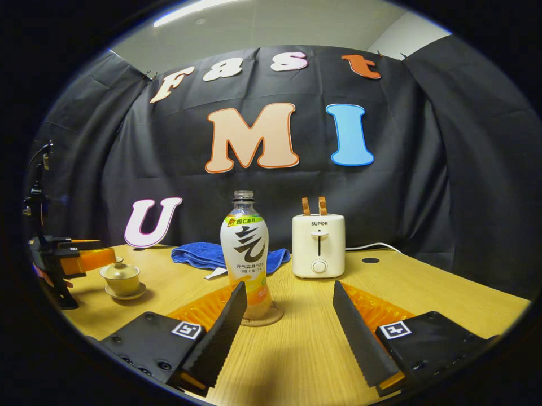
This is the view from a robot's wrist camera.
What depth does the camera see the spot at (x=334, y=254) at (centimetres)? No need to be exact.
About 40 cm.

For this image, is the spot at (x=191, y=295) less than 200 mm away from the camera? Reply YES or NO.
NO

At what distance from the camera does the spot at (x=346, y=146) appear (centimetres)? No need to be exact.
64 cm.

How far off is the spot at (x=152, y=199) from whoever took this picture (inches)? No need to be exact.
33 in or so.

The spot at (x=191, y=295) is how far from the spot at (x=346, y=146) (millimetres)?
About 748 mm apart.

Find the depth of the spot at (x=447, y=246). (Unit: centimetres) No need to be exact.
About 50 cm from the camera.

